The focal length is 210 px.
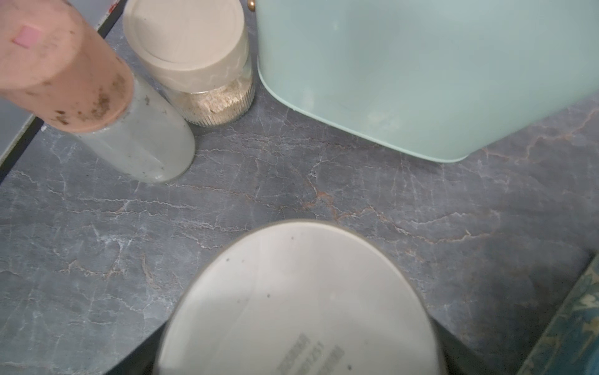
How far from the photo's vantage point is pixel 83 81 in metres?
0.096

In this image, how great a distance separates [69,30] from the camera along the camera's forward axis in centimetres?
9.0

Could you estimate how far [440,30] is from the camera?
0.339 ft

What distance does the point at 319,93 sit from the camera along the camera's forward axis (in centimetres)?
16.6

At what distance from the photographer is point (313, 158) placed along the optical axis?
20.8cm

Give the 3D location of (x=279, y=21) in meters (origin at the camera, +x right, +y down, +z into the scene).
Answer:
(-0.011, -0.099, 0.132)

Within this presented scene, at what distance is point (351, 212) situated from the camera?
20.0 cm

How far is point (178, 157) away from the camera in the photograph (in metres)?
0.174

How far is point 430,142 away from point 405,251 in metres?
0.095

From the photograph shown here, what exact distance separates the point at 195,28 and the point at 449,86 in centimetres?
16.7

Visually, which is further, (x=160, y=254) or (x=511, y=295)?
(x=511, y=295)

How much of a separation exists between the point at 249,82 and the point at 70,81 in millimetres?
117

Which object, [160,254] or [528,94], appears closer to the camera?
[528,94]

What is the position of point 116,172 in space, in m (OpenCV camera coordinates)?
(-0.161, -0.015, 0.187)

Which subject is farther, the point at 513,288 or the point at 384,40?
the point at 513,288

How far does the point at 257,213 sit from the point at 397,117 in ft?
0.455

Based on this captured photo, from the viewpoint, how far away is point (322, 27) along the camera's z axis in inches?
4.85

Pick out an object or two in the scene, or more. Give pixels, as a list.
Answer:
- pale-lidded jar (298, 308)
